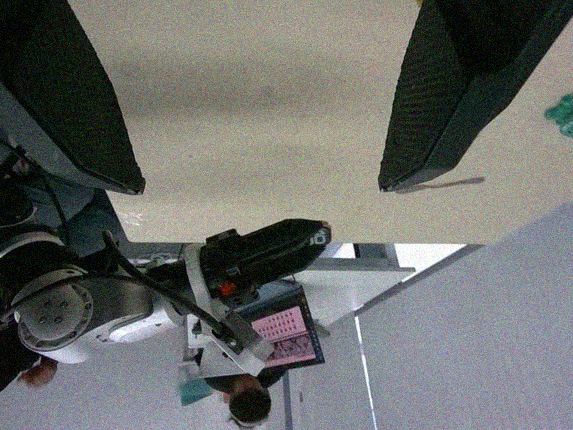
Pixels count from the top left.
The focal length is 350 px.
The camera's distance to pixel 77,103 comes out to 7.3 cm.
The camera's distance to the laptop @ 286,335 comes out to 105.2 cm.
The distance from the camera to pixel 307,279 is 105.4 cm.
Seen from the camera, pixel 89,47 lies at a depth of 7.9 cm.
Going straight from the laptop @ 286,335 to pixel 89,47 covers 105.2 cm.
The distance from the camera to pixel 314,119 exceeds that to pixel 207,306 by 13.5 cm.
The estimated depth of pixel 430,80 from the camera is 6.9 cm.
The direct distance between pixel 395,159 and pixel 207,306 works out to 22.2 cm.
